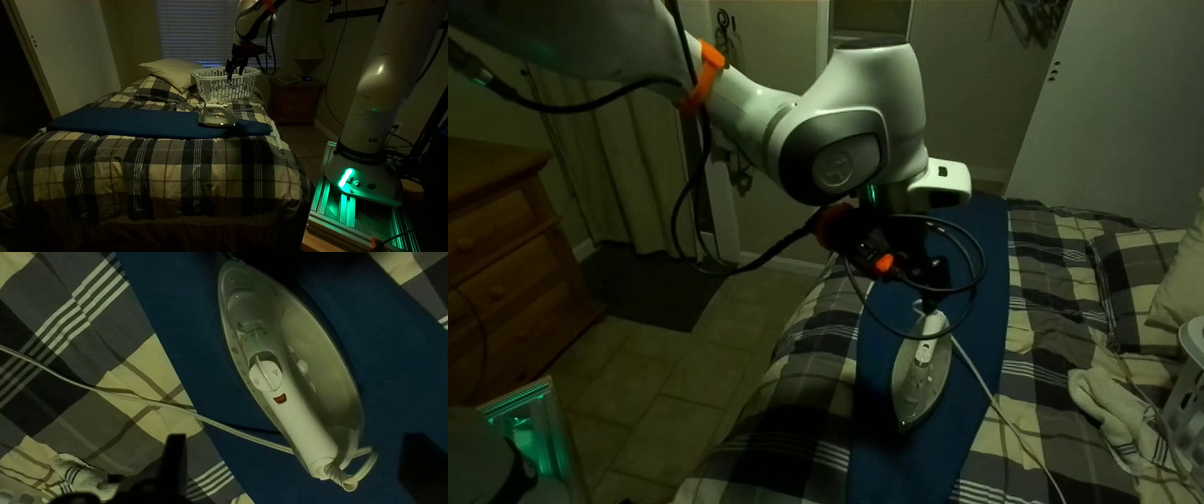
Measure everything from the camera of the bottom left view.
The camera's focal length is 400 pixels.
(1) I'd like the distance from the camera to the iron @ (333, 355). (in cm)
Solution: The depth of the iron @ (333, 355) is 42.6cm.
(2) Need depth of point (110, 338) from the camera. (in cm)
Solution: From the viewpoint of this photo, point (110, 338) is 49.6cm away.
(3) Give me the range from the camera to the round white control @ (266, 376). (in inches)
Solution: The range from the camera to the round white control @ (266, 376) is 13.2in.
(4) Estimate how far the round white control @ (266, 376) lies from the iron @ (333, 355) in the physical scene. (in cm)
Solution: The distance of the iron @ (333, 355) from the round white control @ (266, 376) is about 12.4cm.
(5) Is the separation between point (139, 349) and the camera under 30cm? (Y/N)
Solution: N
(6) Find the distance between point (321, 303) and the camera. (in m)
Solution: Point (321, 303) appears at a camera distance of 0.447m.
